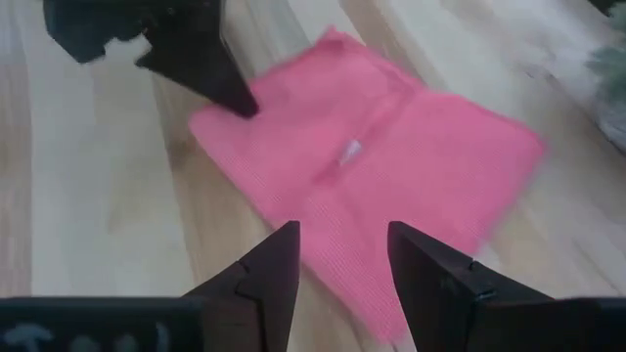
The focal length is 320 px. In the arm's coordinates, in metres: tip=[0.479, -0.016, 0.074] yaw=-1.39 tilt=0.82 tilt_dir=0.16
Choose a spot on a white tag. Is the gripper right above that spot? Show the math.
White tag: at (349, 150)
Going straight down, the gripper lands at: (328, 273)
Offset right in the picture ≈ 0.016 m
Offset up in the picture ≈ 0.083 m
Picture right, in the arm's axes = (cos(yaw), sin(yaw)) = (cos(-1.39), sin(-1.39)) = (0.180, -0.984)
Picture up, in the arm's axes = (-sin(yaw), cos(yaw)) = (0.984, 0.180)
Move = offset right · picture right + offset up · picture up = 0.016 · (0.180, -0.984) + 0.083 · (0.984, 0.180) = (0.085, -0.001) m
Goal = tip + move = (0.479, -0.016) + (0.085, -0.001) = (0.564, -0.017) m
Distance to move = √(0.085² + (-0.001)²) = 0.085 m
Lined up (within 0.02 m)? 0.085 ≥ 0.02, so no
